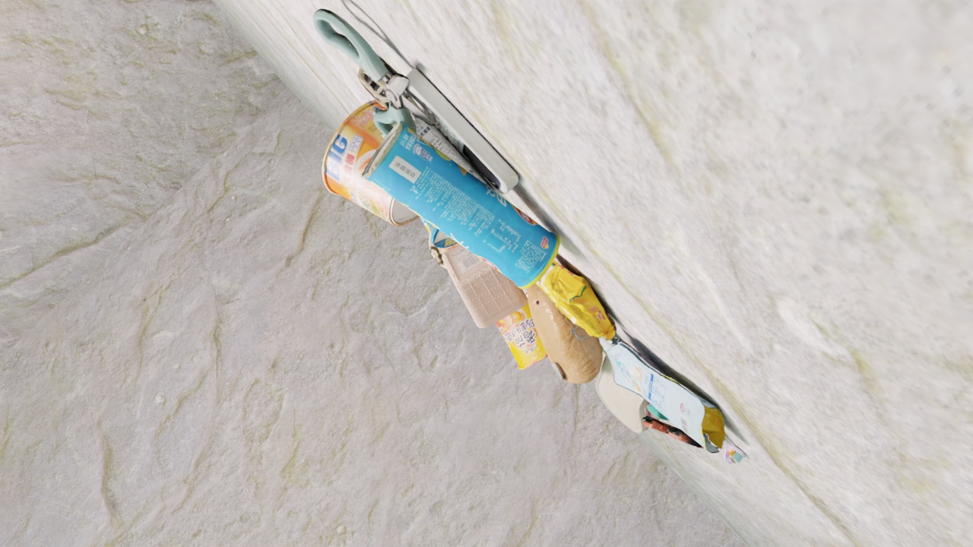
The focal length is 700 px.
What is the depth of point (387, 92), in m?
0.77
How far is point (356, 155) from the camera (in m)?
0.88
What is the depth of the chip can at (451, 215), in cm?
73.1
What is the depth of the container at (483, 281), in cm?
106.4
